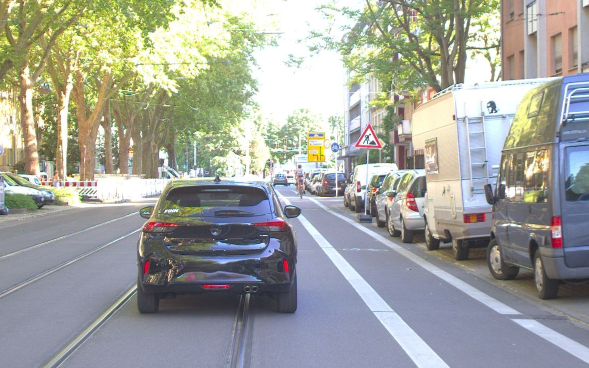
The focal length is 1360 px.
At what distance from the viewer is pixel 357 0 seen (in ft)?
213

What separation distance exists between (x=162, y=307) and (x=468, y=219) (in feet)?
32.1

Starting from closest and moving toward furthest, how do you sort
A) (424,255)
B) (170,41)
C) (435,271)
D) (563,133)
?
(563,133), (435,271), (424,255), (170,41)

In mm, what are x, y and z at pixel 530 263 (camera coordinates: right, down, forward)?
(3187, 1060, 18336)

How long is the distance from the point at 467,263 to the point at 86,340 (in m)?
11.9

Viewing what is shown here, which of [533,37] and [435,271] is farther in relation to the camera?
[533,37]

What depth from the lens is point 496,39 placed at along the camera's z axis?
67288 mm

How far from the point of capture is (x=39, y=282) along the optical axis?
1888cm

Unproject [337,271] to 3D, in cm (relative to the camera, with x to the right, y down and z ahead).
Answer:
(66, 131, 2058)

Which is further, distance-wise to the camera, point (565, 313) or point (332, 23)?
point (332, 23)

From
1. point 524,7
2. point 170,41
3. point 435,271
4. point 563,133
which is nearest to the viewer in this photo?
point 563,133

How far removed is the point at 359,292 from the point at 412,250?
9008 millimetres

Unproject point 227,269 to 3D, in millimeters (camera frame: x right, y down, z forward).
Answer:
(-658, 835, 13421)

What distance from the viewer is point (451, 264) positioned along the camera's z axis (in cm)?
2300

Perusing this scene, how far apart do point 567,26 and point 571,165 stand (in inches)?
1298

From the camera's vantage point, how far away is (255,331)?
504 inches

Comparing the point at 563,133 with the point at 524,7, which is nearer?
the point at 563,133

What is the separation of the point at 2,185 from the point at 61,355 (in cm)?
3774

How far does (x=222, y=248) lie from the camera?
44.4 feet

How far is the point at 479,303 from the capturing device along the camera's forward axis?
16295 millimetres

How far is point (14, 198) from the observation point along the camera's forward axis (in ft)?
160

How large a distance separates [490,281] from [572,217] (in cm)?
375

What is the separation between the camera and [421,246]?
90.6 ft
